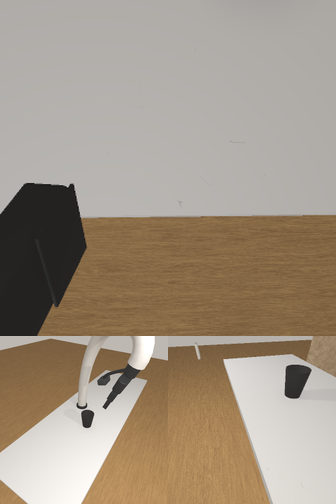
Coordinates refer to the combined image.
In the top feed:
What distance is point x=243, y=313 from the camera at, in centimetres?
109

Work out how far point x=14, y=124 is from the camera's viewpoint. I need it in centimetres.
38

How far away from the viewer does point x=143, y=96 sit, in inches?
14

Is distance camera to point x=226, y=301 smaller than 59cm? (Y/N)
N

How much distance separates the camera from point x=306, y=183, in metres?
0.36

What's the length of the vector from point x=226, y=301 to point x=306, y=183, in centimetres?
80

